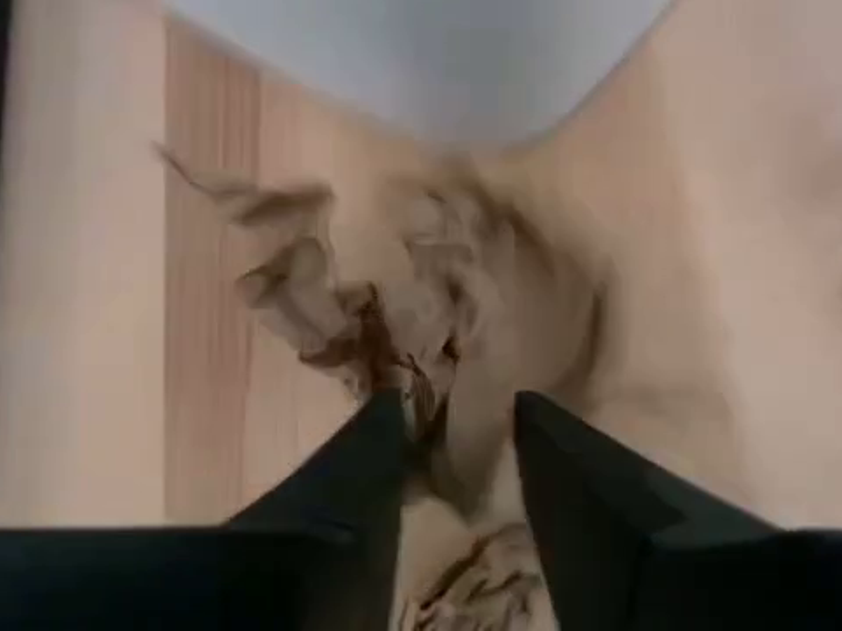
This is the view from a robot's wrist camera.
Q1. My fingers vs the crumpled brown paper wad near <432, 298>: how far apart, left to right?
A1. left 7 mm

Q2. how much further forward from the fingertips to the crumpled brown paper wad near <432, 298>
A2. 23 mm

